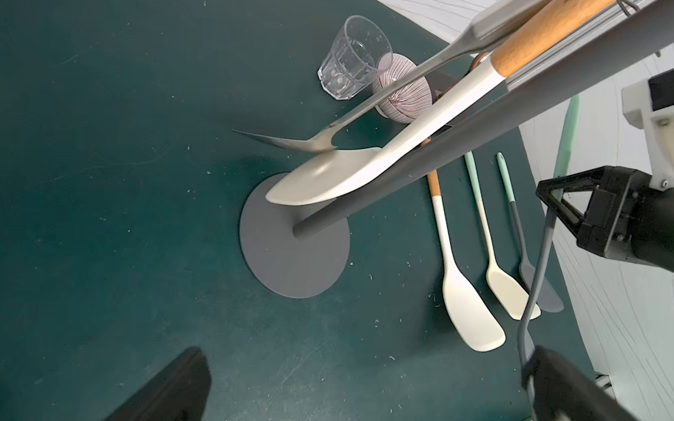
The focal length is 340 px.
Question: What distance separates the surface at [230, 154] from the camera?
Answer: 0.385 meters or so.

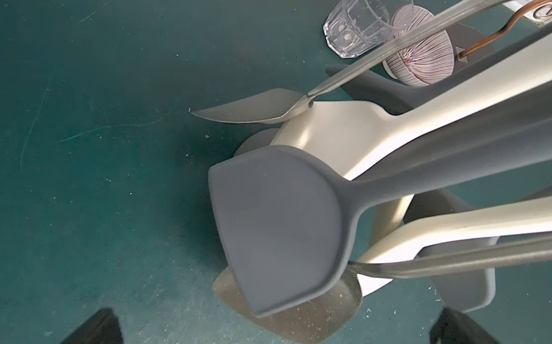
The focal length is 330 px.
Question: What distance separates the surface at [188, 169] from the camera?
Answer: 0.323 meters or so.

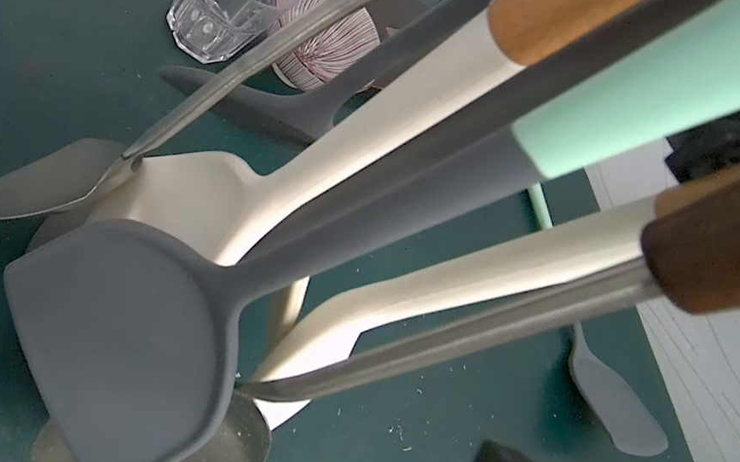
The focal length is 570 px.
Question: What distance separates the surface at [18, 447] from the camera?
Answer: 0.280 meters or so.

